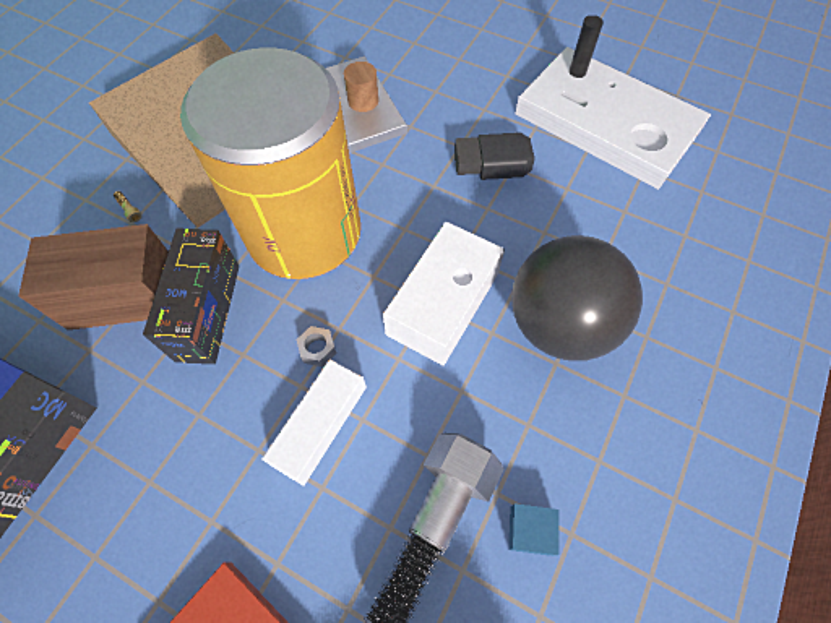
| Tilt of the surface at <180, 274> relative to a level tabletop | 0 degrees |
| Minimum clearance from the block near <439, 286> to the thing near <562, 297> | 1.4 cm |
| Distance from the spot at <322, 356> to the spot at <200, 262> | 8.3 cm |
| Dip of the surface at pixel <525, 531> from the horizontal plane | 0 degrees |
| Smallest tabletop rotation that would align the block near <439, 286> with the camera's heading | 31 degrees |
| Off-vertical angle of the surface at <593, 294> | 66 degrees |
